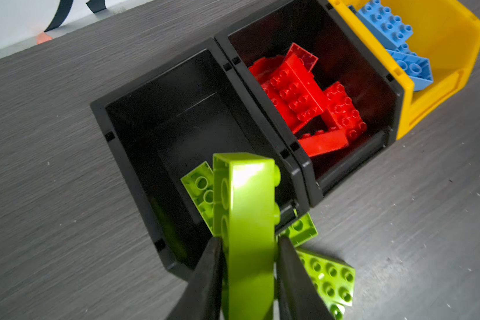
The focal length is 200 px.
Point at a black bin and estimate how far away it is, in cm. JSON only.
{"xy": [186, 113], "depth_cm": 24.9}
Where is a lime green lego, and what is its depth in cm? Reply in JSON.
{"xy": [246, 174], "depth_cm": 7.7}
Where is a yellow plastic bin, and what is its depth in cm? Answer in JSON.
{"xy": [446, 39], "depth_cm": 22.1}
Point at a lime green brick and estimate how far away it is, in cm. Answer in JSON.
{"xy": [300, 232], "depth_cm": 21.0}
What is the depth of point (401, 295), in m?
0.210
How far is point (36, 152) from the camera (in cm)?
23.6
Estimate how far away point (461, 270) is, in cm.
21.8
